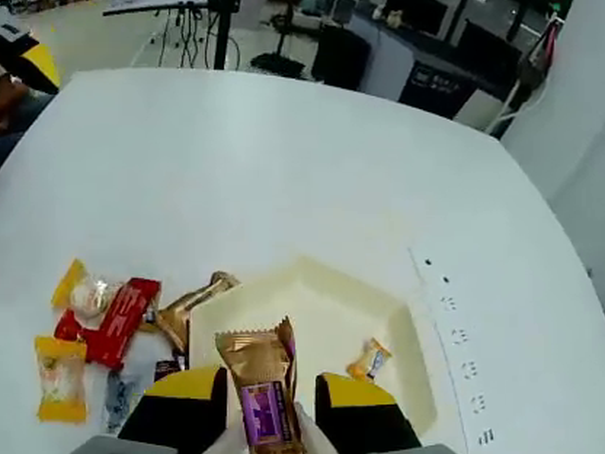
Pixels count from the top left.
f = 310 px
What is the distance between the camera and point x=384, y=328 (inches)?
Roughly 11.1 inches from the viewpoint.

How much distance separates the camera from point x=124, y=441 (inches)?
The depth is 1.9 inches.

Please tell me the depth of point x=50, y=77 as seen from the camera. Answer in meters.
Estimated at 0.140 meters.

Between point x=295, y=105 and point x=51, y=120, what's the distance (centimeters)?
About 44.7 centimeters apart.

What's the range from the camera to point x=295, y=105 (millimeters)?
It's roughly 551 millimeters from the lens.

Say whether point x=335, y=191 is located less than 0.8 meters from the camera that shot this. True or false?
true

